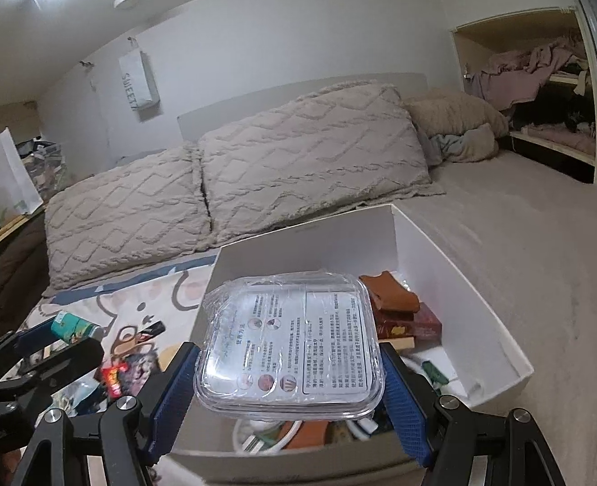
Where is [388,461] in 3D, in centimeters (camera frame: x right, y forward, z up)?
(6.5, 14.2, -14.8)

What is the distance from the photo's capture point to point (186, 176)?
2.601 ft

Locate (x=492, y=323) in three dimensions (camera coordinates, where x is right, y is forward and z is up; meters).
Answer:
(0.149, 0.168, -0.056)

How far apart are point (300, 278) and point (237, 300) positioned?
0.103 ft

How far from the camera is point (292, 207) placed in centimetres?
72.9

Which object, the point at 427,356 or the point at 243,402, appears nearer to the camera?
the point at 243,402

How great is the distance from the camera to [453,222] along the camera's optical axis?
0.552 metres

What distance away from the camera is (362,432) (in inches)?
7.69

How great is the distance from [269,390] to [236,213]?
0.695m

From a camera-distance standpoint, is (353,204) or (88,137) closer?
(353,204)

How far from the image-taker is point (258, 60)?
1.015 meters

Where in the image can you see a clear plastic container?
[289, 346]

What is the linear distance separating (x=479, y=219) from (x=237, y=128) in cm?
71.0

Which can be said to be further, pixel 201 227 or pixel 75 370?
pixel 201 227

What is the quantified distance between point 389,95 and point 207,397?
2.979 feet

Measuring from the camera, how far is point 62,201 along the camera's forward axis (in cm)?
72.9

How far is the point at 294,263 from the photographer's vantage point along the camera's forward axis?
0.413 m

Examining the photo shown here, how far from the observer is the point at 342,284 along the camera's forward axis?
12.8 cm
